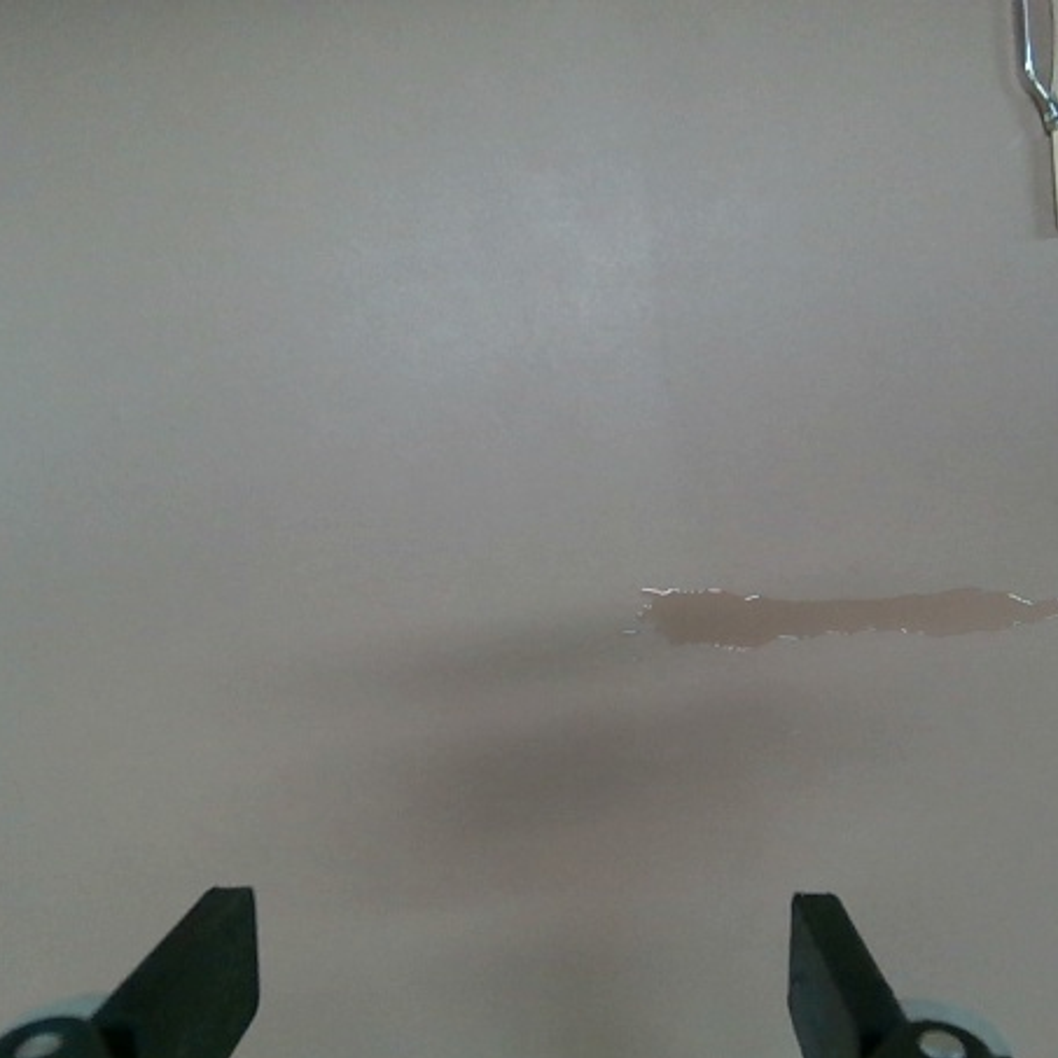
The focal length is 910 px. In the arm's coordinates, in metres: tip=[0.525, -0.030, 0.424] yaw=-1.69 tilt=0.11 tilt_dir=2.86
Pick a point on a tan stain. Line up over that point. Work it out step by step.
Tan stain: pixel (713, 617)
Where the gripper would land: (579, 539)
Offset right in the picture ~ 0.087 m
Offset up in the picture ~ -0.053 m
Picture right, in the arm's axes = (cos(yaw), sin(yaw)) = (cos(-1.69), sin(-1.69)) = (-0.119, -0.993)
Picture up, in the arm's axes = (-sin(yaw), cos(yaw)) = (0.993, -0.119)
Move = offset right * picture right + offset up * picture up = 0.087 * (-0.119, -0.993) + (-0.053) * (0.993, -0.119) = (-0.063, -0.080) m
New position = tip + move = (0.525, -0.030) + (-0.063, -0.080) = (0.462, -0.110) m
Distance to move = sqrt((-0.063)**2 + (-0.080)**2) = 0.102 m
Lined up already (within 0.02 m)? 0.102 >= 0.02, so no
